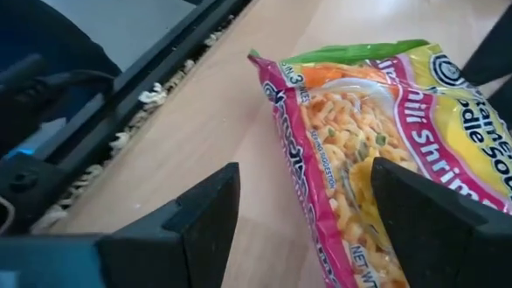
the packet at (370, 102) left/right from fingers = 2.7 cm to the right
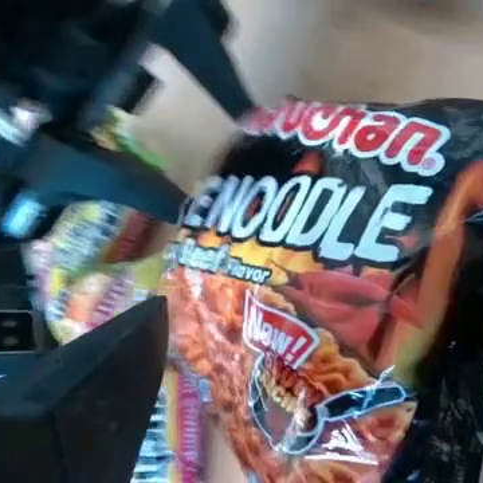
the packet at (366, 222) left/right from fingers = 1.0 cm to the right
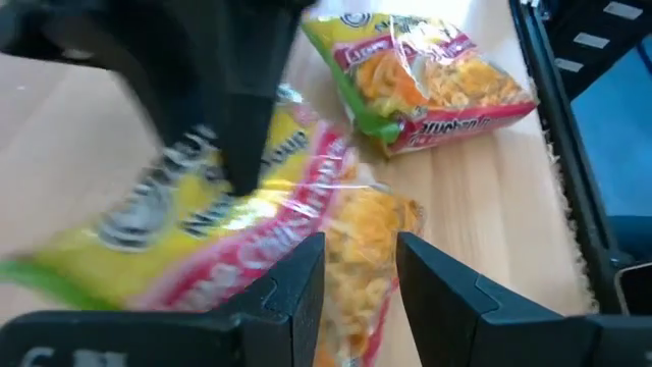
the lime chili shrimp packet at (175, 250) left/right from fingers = 5.6 cm to the left
